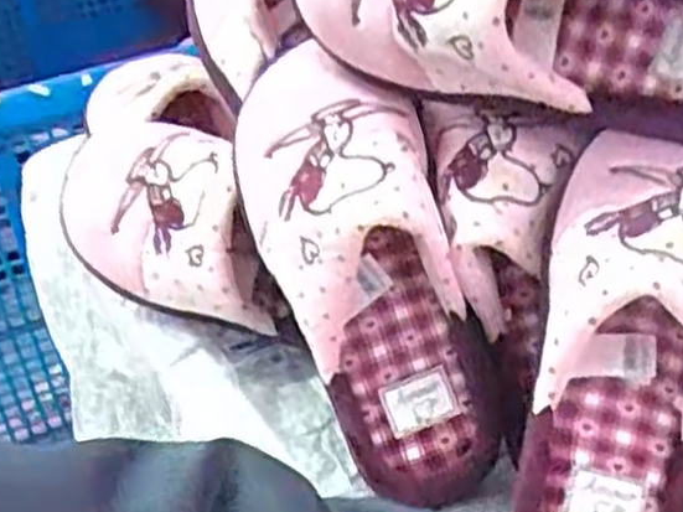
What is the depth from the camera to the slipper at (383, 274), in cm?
49.6
